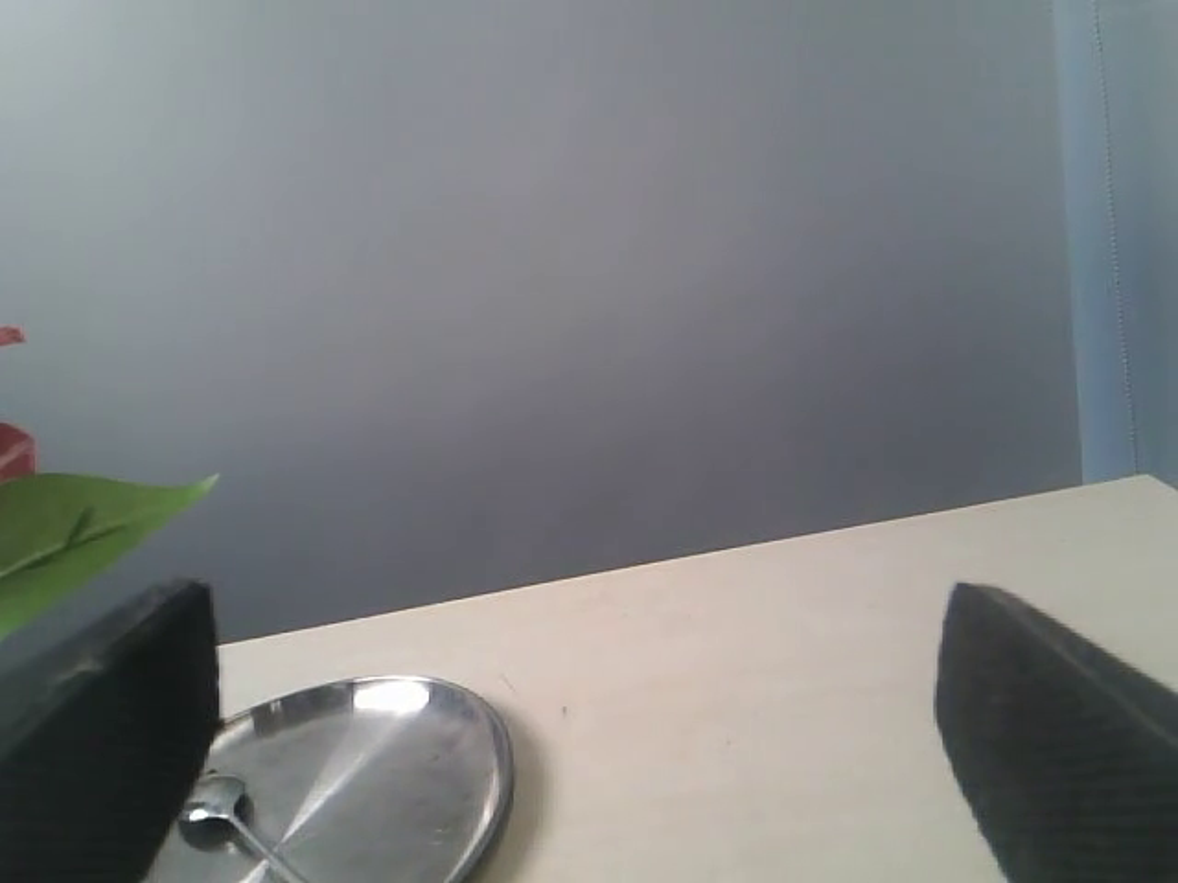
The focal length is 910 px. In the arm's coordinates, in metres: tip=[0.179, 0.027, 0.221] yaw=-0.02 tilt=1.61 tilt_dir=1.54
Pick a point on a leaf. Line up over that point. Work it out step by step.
Leaf: at (74, 534)
Spot straight below the gripper: below the picture
Offset right in the picture ≈ -0.144 m
Offset up in the picture ≈ 0.124 m
Picture right, in the arm's axes = (cos(yaw), sin(yaw)) = (cos(-0.02), sin(-0.02)) = (1.000, -0.020)
Picture up, in the arm's axes = (-sin(yaw), cos(yaw)) = (0.020, 1.000)
Move = offset right × picture right + offset up × picture up = -0.144 × (1.000, -0.020) + 0.124 × (0.020, 1.000) = (-0.142, 0.127) m
New position = tip + move = (0.179, 0.027) + (-0.142, 0.127) = (0.037, 0.154) m
Length of the move = √((-0.142)² + 0.127²) = 0.191 m
Lined up before moving (within 0.02 m)? 0.191 ≥ 0.02, so no
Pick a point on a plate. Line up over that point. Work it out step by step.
Plate: at (396, 775)
Spot straight below the gripper: below the picture
Offset right in the picture ≈ -0.162 m
Offset up in the picture ≈ 0.324 m
Picture right, in the arm's axes = (cos(yaw), sin(yaw)) = (cos(-0.02), sin(-0.02)) = (1.000, -0.020)
Picture up, in the arm's axes = (-sin(yaw), cos(yaw)) = (0.020, 1.000)
Move = offset right × picture right + offset up × picture up = -0.162 × (1.000, -0.020) + 0.324 × (0.020, 1.000) = (-0.156, 0.327) m
New position = tip + move = (0.179, 0.027) + (-0.156, 0.327) = (0.023, 0.354) m
Length of the move = √((-0.156)² + 0.327²) = 0.362 m
Lined up before moving (within 0.02 m)? 0.362 ≥ 0.02, so no
